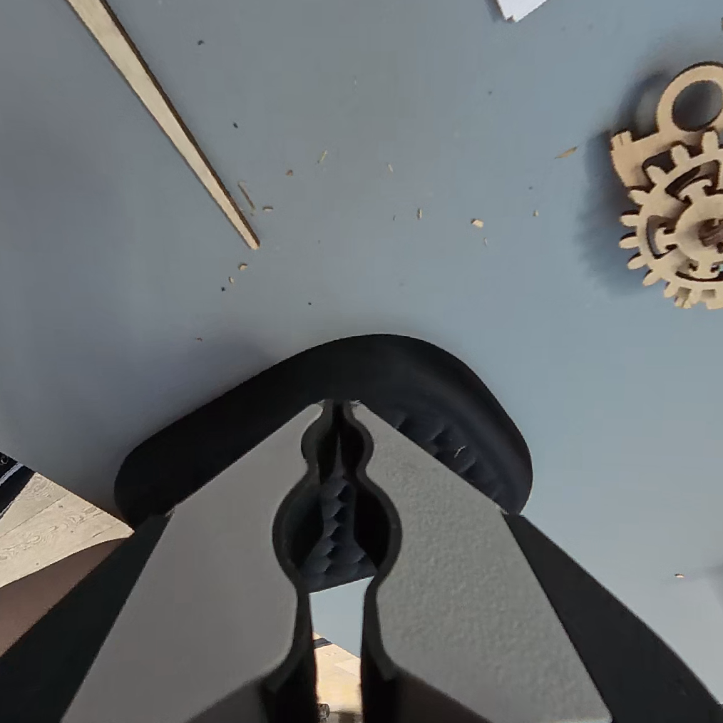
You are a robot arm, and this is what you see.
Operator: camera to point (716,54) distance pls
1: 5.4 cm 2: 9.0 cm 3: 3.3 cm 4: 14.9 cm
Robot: 4: 14.9 cm
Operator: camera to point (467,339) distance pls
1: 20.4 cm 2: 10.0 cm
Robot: 1: 20.4 cm
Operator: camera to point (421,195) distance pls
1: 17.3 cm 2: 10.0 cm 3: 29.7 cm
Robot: 1: 17.3 cm
